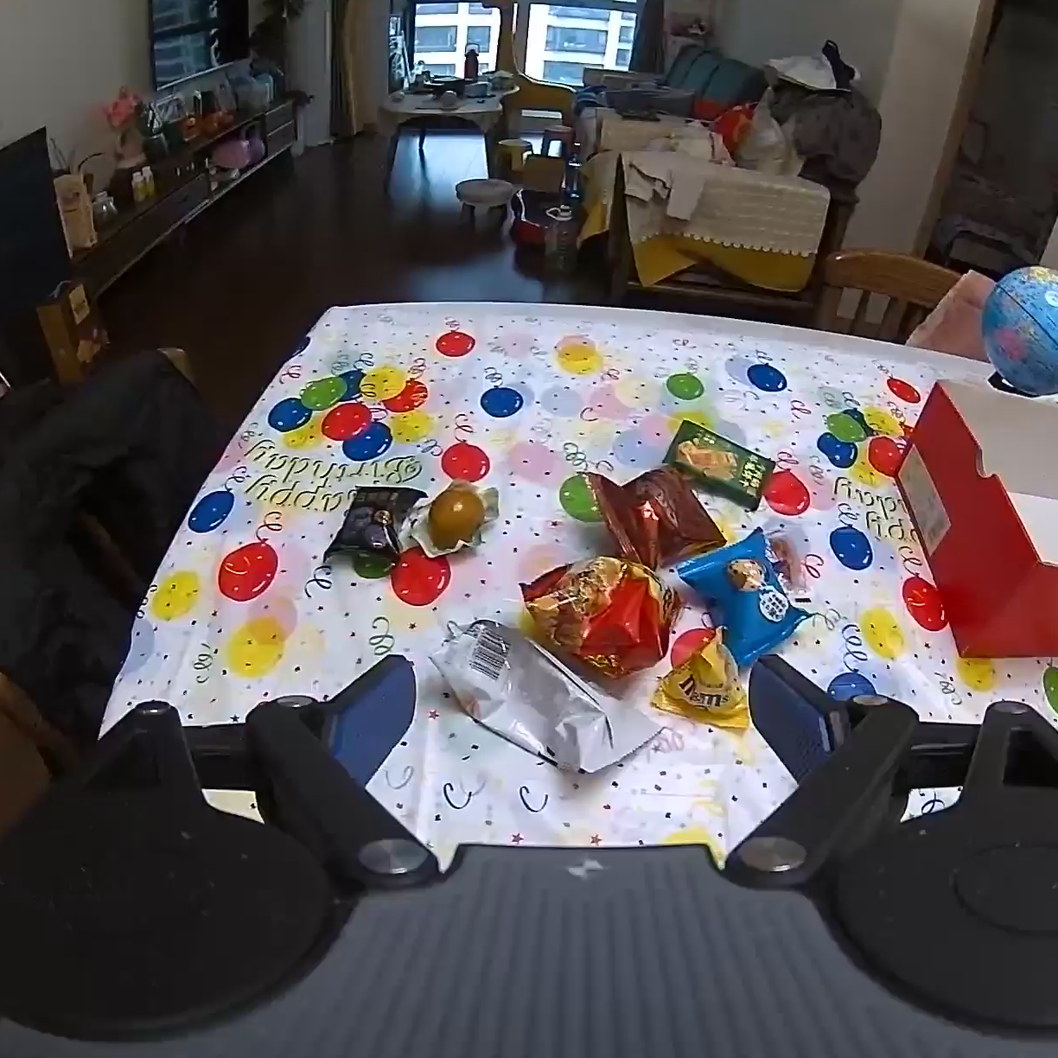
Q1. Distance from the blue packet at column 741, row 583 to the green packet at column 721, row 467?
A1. ~13.4 cm

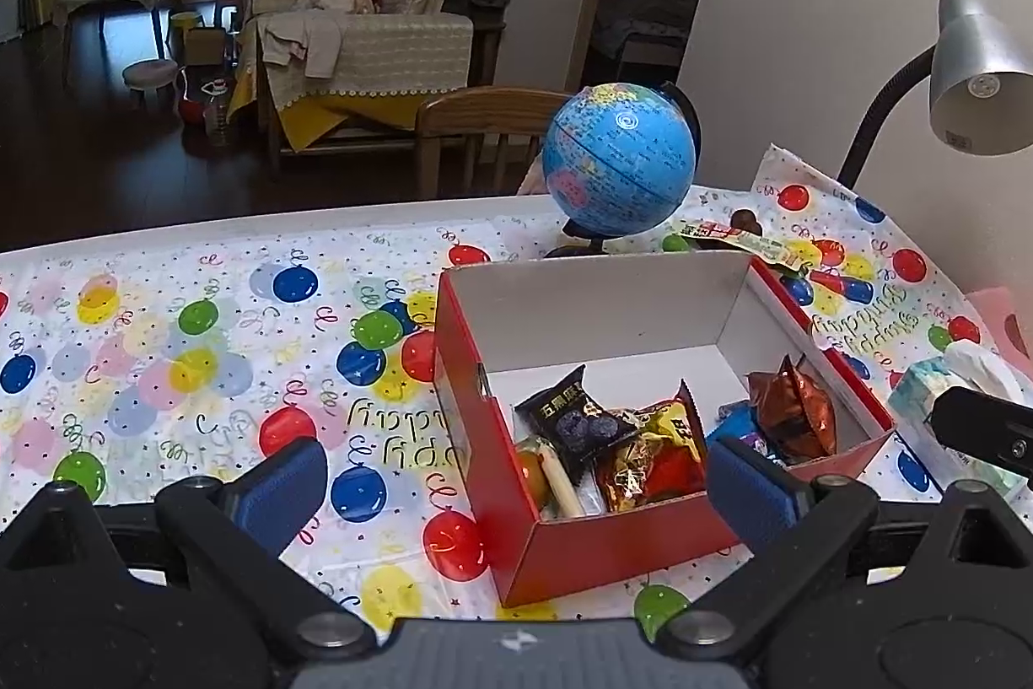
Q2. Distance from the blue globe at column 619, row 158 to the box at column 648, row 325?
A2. ~14.9 cm

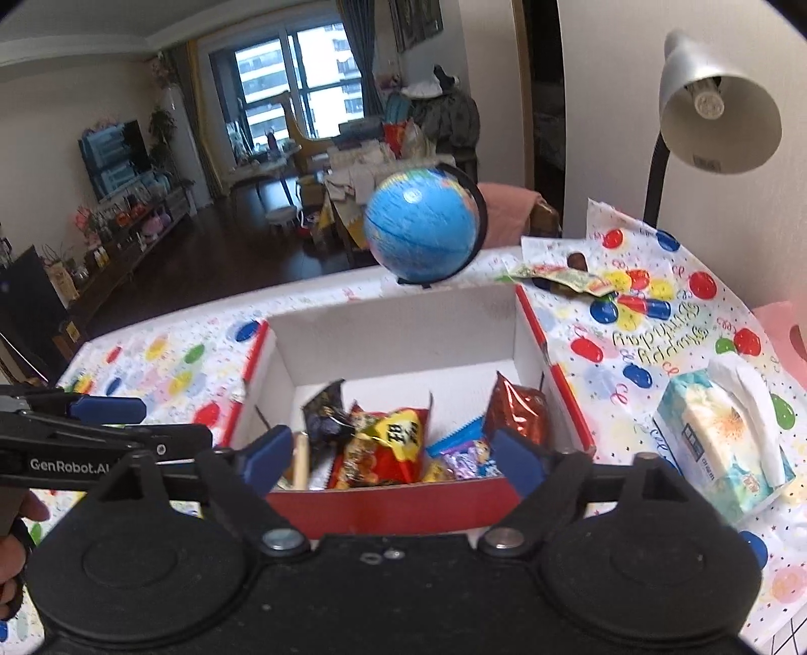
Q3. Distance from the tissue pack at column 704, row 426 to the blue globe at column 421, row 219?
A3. ~35.1 cm

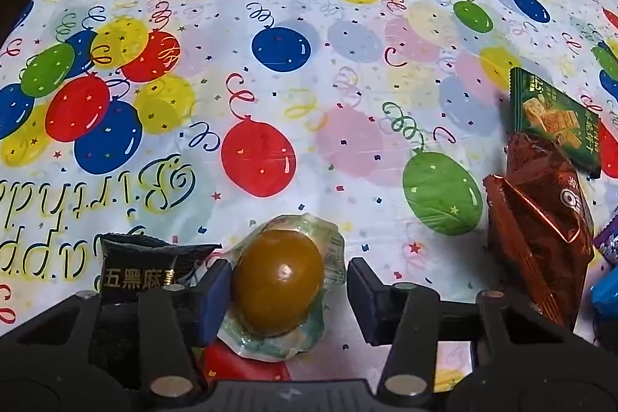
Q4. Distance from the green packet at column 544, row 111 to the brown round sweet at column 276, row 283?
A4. ~20.4 cm

